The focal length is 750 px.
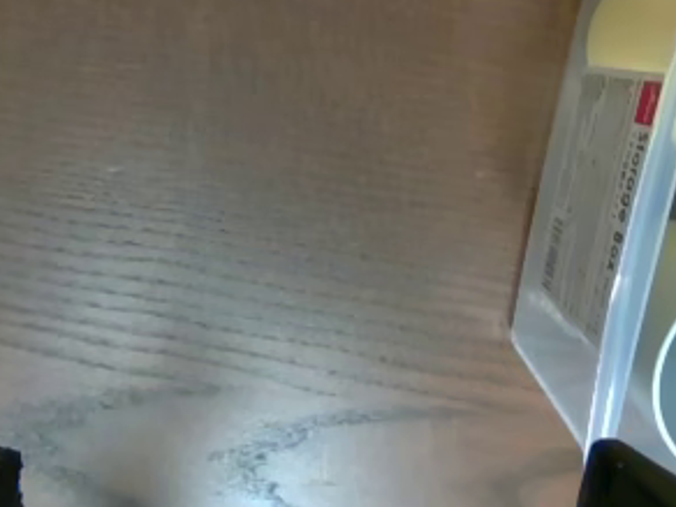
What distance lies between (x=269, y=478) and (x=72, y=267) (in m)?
0.120

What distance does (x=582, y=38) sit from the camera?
0.274 m

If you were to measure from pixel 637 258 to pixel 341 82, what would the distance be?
0.124 meters

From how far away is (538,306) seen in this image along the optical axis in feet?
0.938

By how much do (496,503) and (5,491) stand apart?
28.3 cm

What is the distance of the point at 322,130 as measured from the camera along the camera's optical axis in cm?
27.9

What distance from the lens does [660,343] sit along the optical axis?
21.8cm

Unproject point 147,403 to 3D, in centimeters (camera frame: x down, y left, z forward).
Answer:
(6.0, 7.7, 30.0)

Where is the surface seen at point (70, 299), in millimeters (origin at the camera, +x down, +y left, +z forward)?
(18, 103, 283)

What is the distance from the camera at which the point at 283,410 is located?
309mm

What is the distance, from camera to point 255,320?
29.7cm

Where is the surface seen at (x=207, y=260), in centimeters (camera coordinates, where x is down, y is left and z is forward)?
(0.2, 5.1, 28.7)

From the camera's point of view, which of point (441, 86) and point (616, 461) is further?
point (441, 86)

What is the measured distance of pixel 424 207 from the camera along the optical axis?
0.294 metres

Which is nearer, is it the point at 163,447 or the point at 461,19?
the point at 461,19

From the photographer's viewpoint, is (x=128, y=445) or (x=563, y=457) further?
(x=563, y=457)

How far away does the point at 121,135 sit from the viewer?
0.268m

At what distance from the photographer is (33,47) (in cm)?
25.5

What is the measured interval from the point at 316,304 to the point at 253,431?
0.197 ft

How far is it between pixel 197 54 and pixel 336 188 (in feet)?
0.235

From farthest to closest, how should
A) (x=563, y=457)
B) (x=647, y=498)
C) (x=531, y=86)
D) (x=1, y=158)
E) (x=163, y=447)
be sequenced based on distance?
(x=563, y=457)
(x=163, y=447)
(x=531, y=86)
(x=1, y=158)
(x=647, y=498)

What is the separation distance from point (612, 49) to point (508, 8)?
50 millimetres

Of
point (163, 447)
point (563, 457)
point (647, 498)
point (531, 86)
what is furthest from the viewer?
point (563, 457)
